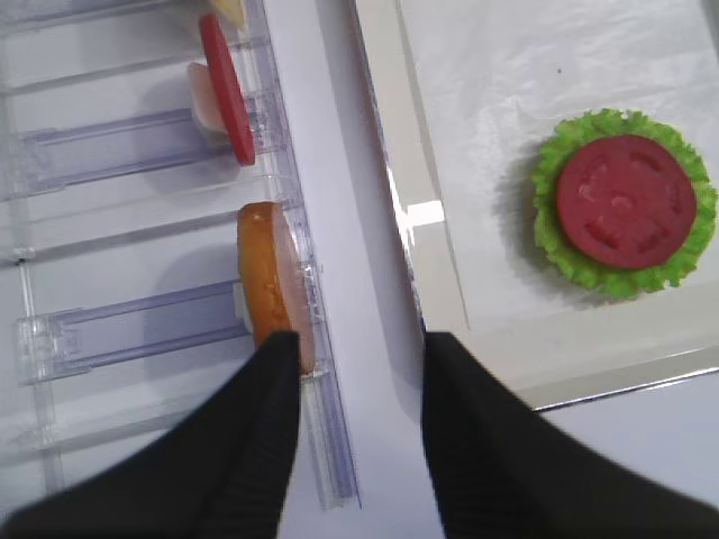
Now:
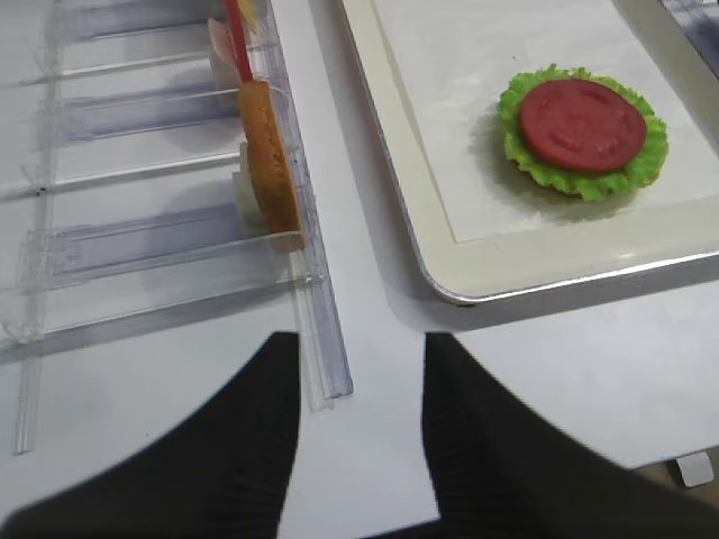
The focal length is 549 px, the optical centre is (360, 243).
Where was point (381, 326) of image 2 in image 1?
[389, 423]
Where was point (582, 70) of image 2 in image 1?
[638, 114]
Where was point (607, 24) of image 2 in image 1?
[680, 16]
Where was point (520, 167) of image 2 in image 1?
[548, 256]
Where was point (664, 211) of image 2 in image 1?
[692, 294]
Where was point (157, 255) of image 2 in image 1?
[158, 341]
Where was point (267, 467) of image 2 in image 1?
on the gripper
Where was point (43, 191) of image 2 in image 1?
[22, 262]
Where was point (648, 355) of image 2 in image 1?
[642, 454]
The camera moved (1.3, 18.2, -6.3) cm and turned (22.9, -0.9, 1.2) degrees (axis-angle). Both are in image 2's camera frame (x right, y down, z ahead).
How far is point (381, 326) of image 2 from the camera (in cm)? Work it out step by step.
Match in image 1: (389, 423)
Lens distortion: small
Corrected for the turn = (389, 423) rotated by (-22.9, 0.9, -1.2) degrees = (414, 721)
Parallax in y = 721 - 326 = 395 px
Pixels from centre = 721 - 243 = 478 px
Depth = (focal length · move down - pixels from centre · move ahead) / parallax = (549 · 18.2 - 478 · (-6.3)) / 395 = (9991.8 - (-3011.4)) / 395 = 13003.2 / 395 = 32.9 cm
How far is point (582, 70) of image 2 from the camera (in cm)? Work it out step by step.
Match in image 1: (638, 114)
Lens distortion: small
Corrected for the turn = (638, 114) rotated by (-22.9, 0.9, -1.2) degrees = (644, 331)
Parallax in y = 331 - 70 = 261 px
Pixels from centre = 331 - 243 = 88 px
Depth = (focal length · move down - pixels from centre · move ahead) / parallax = (549 · 18.2 - 88 · (-6.3)) / 261 = (9991.8 - (-554.4)) / 261 = 10546.2 / 261 = 40.4 cm
